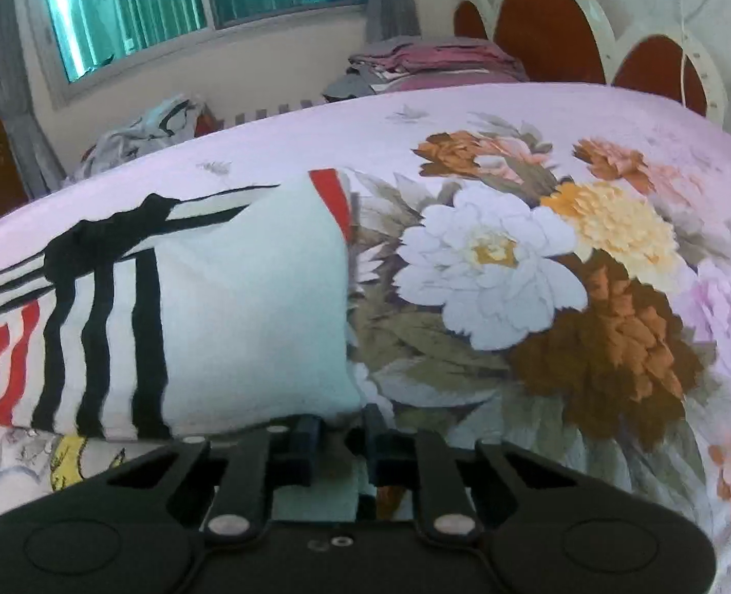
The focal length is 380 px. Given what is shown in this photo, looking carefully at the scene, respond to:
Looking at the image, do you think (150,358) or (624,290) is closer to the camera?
(150,358)

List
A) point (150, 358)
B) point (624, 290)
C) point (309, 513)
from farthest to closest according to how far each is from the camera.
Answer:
point (624, 290), point (150, 358), point (309, 513)

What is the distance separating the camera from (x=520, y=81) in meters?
0.900

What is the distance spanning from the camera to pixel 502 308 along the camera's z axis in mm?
193

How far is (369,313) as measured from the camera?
0.203 meters

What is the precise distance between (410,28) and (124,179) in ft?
5.467

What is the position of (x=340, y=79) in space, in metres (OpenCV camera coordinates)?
(-0.078, -0.781, 1.214)

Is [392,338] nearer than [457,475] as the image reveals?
No

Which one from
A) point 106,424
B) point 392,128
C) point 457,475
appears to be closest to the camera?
point 457,475

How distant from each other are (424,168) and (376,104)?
0.210 m

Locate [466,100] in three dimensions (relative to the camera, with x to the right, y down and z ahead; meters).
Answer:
(0.135, -0.263, 0.449)

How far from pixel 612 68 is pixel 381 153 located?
94.5cm

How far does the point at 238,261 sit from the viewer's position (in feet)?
0.715

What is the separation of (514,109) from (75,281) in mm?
505

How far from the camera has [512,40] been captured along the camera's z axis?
3.718 ft

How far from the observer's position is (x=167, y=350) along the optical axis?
0.567 ft

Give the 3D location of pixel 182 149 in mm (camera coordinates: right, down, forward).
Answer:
(-241, -202, 442)

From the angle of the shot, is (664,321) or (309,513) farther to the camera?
(664,321)

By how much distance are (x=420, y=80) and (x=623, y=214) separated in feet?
2.520

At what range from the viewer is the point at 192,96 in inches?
53.41

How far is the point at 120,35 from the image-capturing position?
49.76 inches

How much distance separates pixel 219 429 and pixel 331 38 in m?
1.883

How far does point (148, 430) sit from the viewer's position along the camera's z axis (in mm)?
143
